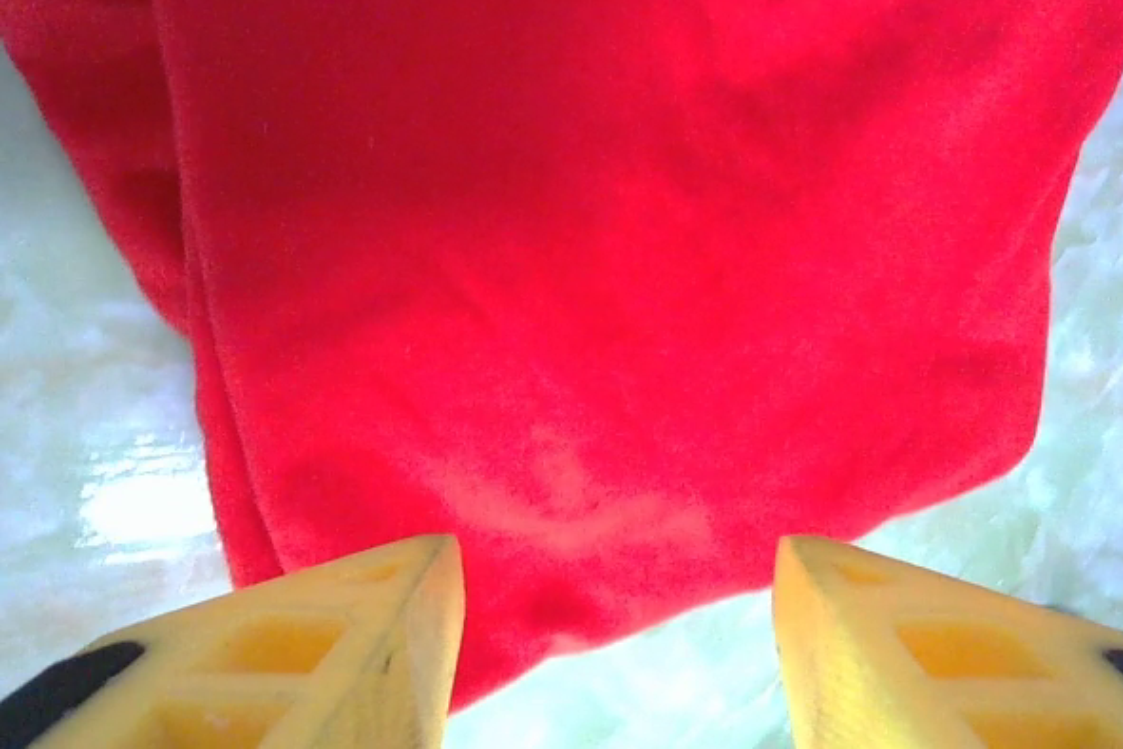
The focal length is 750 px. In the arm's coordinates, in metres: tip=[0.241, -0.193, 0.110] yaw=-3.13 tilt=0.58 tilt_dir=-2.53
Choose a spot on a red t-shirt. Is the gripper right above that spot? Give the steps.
Red t-shirt: pixel (609, 217)
Where the gripper would land: (453, 368)
Error right in the picture ~ 0.037 m
Error up in the picture ~ 0.032 m
Picture right, in the arm's axes = (cos(yaw), sin(yaw)) = (cos(-3.13), sin(-3.13)) = (-1.000, -0.012)
Picture up, in the arm's axes = (-sin(yaw), cos(yaw)) = (0.012, -1.000)
Move = error right * picture right + error up * picture up = 0.037 * (-1.000, -0.012) + 0.032 * (0.012, -1.000) = (-0.037, -0.032) m
Goal = tip + move = (0.241, -0.193) + (-0.037, -0.032) = (0.204, -0.225) m
Length of the move = sqrt((-0.037)**2 + (-0.032)**2) = 0.049 m
Lined up (within 0.02 m)? 0.049 >= 0.02, so no
